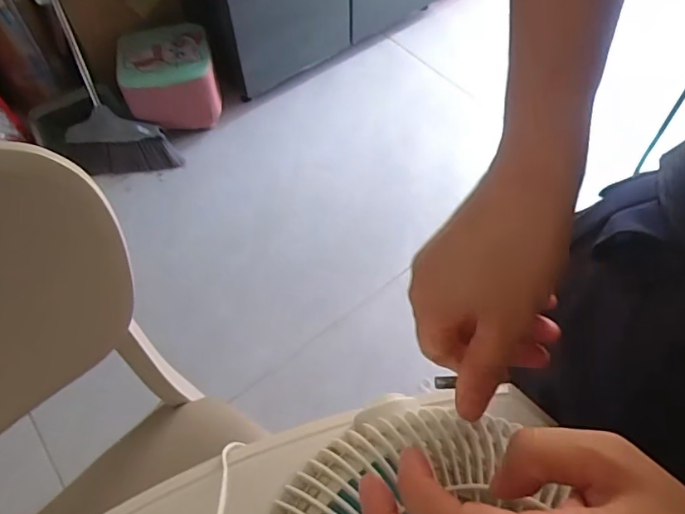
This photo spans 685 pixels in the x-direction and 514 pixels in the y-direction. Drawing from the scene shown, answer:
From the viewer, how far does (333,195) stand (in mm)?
1438

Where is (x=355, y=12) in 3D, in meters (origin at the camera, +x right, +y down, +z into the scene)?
(0.041, -0.782, 1.654)

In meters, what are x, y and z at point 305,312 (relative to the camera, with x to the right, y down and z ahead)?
(-0.091, 0.138, 1.273)

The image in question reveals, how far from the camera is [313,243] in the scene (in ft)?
4.536

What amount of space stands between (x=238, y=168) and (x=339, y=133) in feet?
1.027

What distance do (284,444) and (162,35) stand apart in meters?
1.427

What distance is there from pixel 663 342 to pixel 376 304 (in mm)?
962

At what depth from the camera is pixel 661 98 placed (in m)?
1.962

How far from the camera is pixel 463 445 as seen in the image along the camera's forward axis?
25.6 centimetres

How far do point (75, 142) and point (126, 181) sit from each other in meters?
0.164

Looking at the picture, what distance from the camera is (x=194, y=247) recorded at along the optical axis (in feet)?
4.510

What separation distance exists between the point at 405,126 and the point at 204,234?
2.199 feet

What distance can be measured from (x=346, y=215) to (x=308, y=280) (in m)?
0.213

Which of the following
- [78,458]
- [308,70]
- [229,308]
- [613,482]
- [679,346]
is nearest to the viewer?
[613,482]

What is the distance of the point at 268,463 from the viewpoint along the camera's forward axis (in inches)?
14.04

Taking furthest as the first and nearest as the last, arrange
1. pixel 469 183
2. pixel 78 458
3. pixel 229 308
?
pixel 469 183, pixel 229 308, pixel 78 458

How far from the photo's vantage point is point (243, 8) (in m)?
1.404

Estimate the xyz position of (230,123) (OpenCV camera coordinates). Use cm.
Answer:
(-33.4, -40.1, 154.6)

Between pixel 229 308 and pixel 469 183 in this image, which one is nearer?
pixel 229 308

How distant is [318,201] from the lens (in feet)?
4.701

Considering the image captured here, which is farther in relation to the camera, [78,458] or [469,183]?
[469,183]

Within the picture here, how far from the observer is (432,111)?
5.253 feet

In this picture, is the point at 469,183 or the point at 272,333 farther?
the point at 469,183
